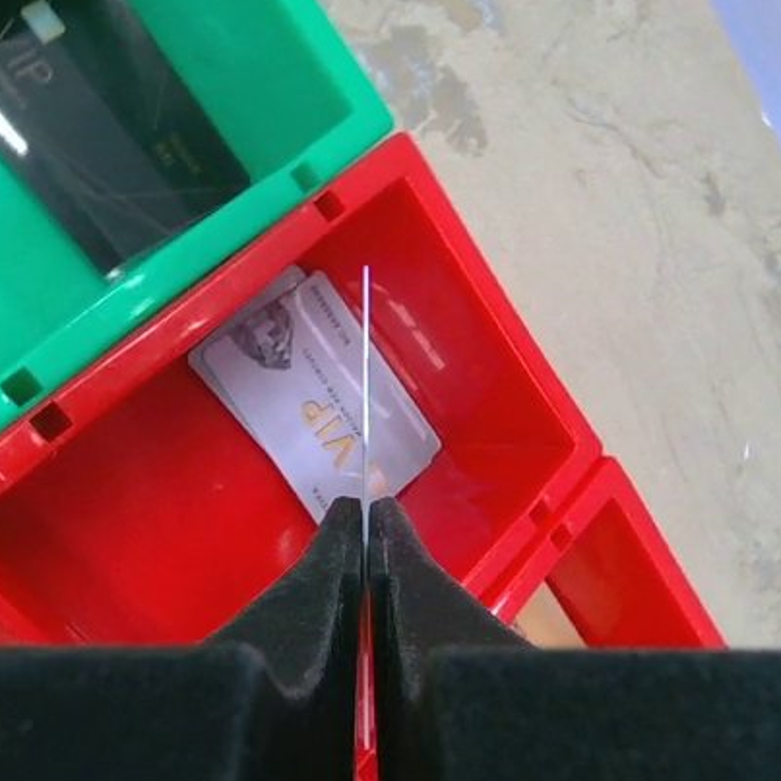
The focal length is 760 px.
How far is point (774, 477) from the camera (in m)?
0.415
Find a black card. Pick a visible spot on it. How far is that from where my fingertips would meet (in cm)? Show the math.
Where the fingertips would meet: pixel (365, 511), depth ≈ 15.0 cm
Black card: pixel (41, 53), depth ≈ 23.3 cm
Ahead = object depth - fingertip depth = 23.3 - 15.0 = 8.3 cm
Right of the fingertips ≈ -10.1 cm
Down from the fingertips ≈ -13.2 cm
Distance = sqrt(ahead^2 + right^2 + down^2) = sqrt(8.3^2 + (-10.1)^2 + (-13.2)^2) = 18.6 cm
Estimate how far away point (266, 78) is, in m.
0.223
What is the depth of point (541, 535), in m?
0.232
